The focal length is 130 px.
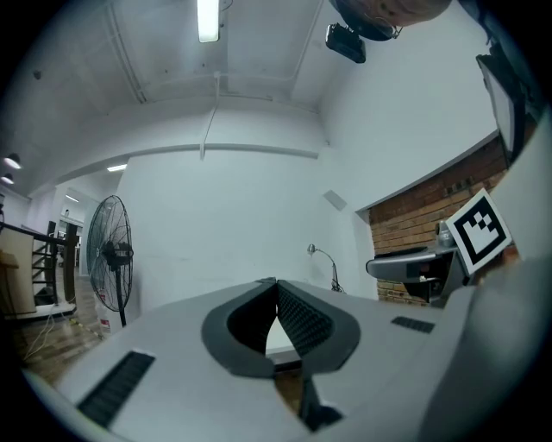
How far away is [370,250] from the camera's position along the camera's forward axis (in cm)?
100.0

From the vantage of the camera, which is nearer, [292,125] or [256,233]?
[256,233]

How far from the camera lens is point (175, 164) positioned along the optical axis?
1023mm

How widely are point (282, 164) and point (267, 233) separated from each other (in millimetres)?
711

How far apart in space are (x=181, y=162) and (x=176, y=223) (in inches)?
23.85

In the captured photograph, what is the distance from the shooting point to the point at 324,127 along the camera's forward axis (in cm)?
147.0

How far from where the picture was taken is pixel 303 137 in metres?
1.34

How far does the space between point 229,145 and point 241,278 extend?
1.21 meters

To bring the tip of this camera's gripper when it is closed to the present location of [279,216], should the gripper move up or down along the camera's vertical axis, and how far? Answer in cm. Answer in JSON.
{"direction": "up", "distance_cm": 8.2}

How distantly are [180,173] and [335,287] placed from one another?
1.57m

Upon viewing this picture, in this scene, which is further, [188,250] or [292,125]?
[292,125]

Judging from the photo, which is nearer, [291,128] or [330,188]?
[330,188]

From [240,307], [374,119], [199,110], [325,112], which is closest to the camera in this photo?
[240,307]

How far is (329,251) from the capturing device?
1093mm

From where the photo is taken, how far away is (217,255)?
91.1 centimetres

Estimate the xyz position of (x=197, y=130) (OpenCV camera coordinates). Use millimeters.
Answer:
(-834, -944, 1098)

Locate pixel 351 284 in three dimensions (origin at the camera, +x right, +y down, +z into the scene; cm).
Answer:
(65.5, 56.2, 96.6)

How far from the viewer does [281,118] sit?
1369 millimetres

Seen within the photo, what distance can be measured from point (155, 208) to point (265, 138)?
1237 millimetres

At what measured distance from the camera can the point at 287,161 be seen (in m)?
1.27

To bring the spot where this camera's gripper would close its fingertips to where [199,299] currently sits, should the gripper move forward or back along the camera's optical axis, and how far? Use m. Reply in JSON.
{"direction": "back", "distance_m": 0.042}

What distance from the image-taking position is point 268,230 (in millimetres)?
1039

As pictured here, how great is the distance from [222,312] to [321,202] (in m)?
1.27

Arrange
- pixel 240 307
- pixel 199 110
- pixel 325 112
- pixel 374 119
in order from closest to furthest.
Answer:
pixel 240 307 < pixel 374 119 < pixel 199 110 < pixel 325 112

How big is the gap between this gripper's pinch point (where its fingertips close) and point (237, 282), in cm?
92.7

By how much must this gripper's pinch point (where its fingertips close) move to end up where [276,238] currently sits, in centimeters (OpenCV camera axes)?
(-0.3, 10.0, 92.5)

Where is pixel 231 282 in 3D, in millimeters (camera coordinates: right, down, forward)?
(-325, 466, 878)
